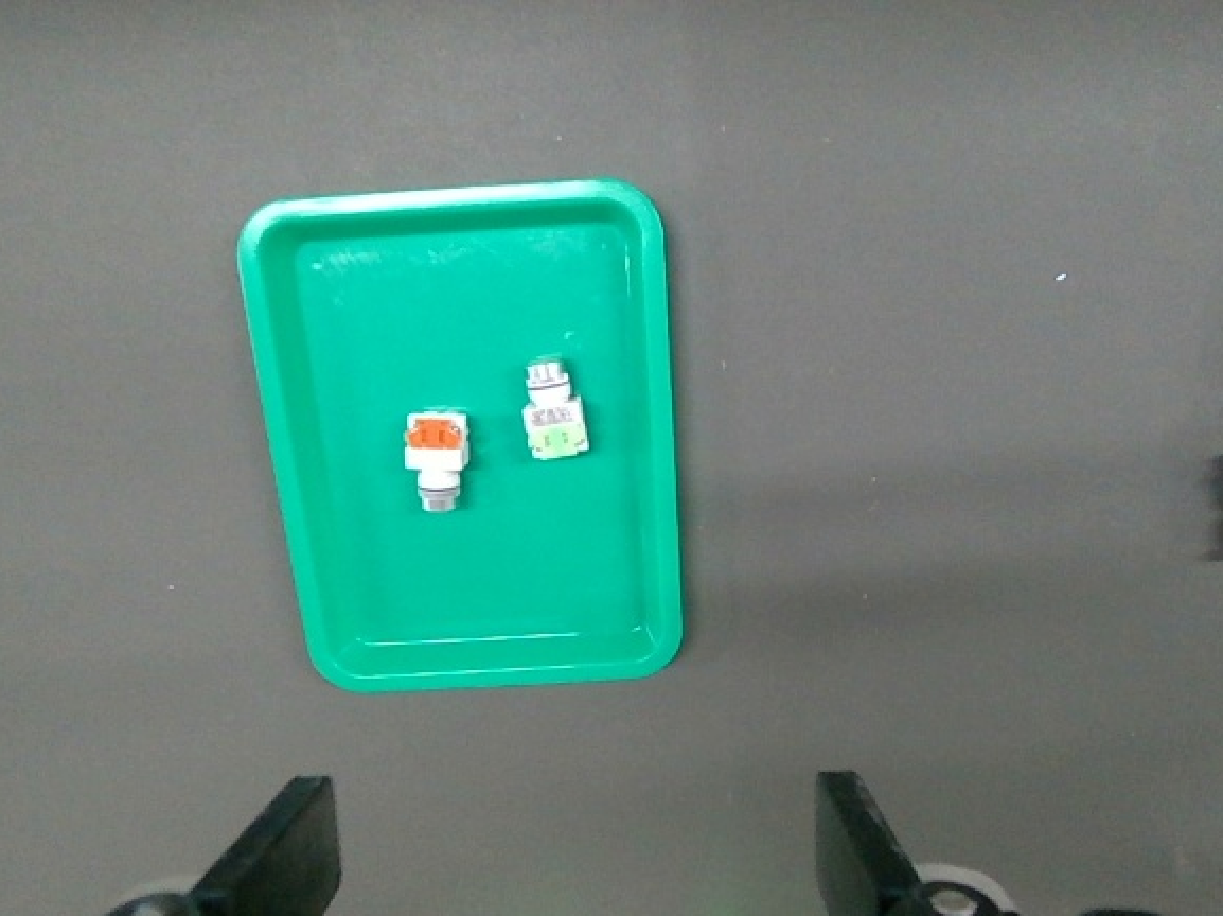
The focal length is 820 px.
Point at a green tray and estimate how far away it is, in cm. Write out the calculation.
Pixel: (397, 306)
Endpoints: (447, 188), (478, 686)
Span in the image = sqrt((478 - 447)**2 + (686 - 188)**2) = 499 px
Real span ~ 33.1 cm
Depth = focal length * real span / span in the image = 820 * 33.1 / 499 = 54.4 cm
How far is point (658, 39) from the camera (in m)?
0.49
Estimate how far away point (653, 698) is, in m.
0.62
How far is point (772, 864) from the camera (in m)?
0.66
